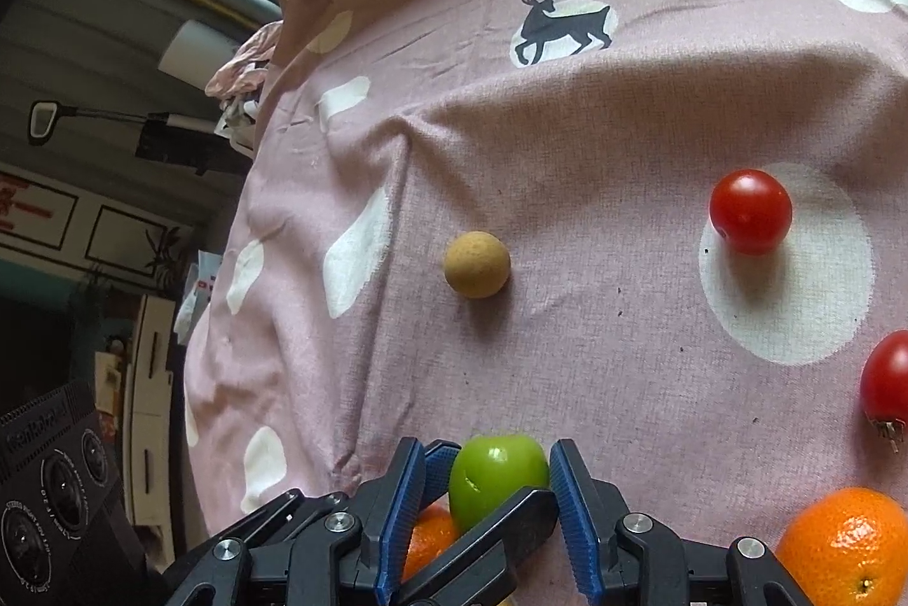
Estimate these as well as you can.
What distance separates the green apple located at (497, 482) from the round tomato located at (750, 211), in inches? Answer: 4 inches
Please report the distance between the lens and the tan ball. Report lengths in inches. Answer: 6 inches
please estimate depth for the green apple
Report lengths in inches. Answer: 5 inches
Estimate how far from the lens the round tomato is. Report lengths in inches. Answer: 4 inches
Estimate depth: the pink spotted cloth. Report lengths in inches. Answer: 5 inches
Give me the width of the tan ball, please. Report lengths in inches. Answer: 1 inch
